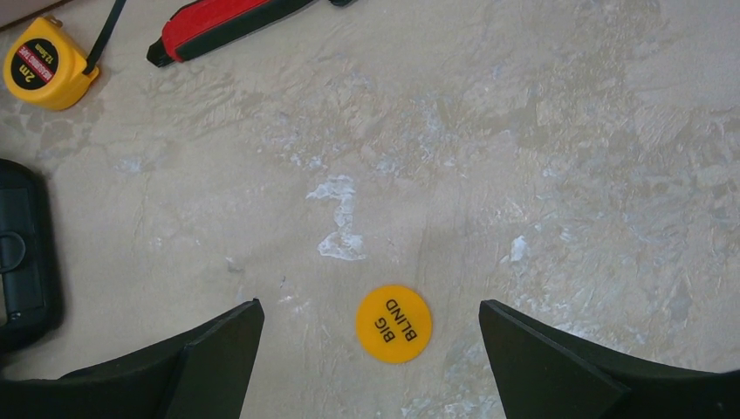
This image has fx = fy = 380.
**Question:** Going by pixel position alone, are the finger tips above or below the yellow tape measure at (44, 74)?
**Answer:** below

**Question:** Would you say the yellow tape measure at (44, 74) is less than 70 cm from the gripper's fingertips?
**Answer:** yes

